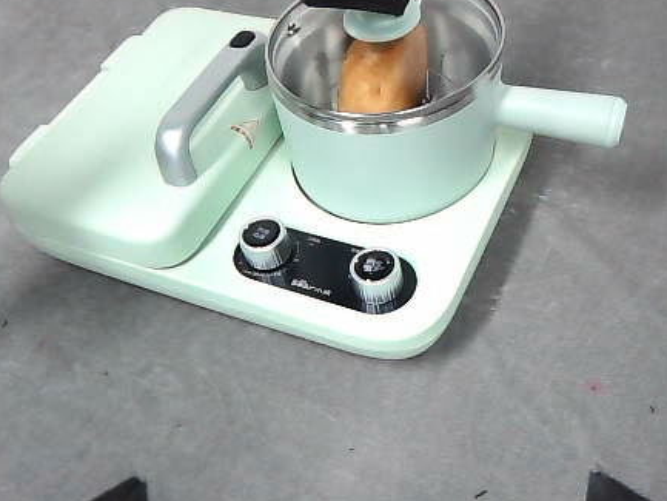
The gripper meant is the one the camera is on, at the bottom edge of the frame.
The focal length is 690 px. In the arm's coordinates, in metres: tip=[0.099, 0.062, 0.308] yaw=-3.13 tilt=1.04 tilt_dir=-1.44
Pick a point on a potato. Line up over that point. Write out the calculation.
Potato: pixel (382, 74)
Where the gripper would land: below the picture
Offset right in the picture ≈ -0.017 m
Offset up in the picture ≈ 0.359 m
Picture right, in the arm's axes = (cos(yaw), sin(yaw)) = (cos(-3.13), sin(-3.13)) = (-1.000, -0.012)
Picture up, in the arm's axes = (-sin(yaw), cos(yaw)) = (0.012, -1.000)
Move = offset right × picture right + offset up × picture up = -0.017 × (-1.000, -0.012) + 0.359 × (0.012, -1.000) = (0.021, -0.359) m
New position = tip + move = (0.099, 0.062) + (0.021, -0.359) = (0.120, -0.297) m
Distance to move = √(0.021² + (-0.359)²) = 0.360 m
Lined up already (within 0.02 m)? 0.360 ≥ 0.02, so no
